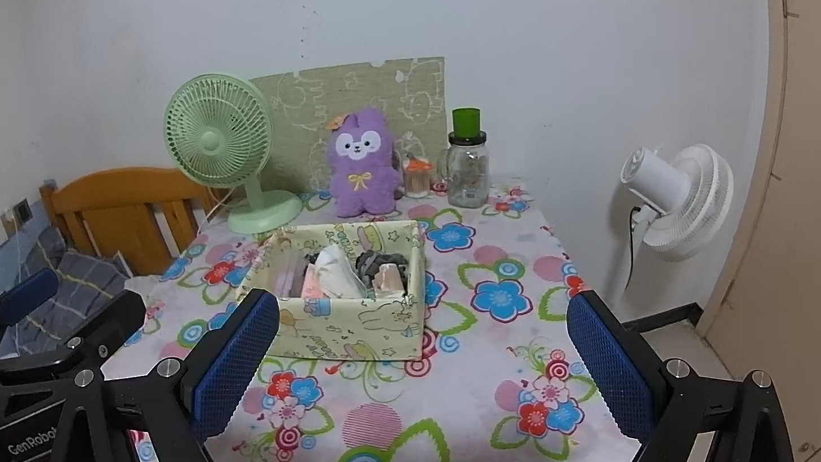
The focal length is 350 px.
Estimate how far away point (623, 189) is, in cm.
83.0
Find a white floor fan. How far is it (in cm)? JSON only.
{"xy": [687, 195], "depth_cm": 60.7}
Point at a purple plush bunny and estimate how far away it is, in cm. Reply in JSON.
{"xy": [360, 151], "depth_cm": 66.8}
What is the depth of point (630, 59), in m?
0.686
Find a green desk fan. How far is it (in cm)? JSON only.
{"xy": [219, 131], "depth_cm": 50.7}
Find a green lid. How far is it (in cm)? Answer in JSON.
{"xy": [467, 118], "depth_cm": 61.3}
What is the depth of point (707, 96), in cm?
71.5
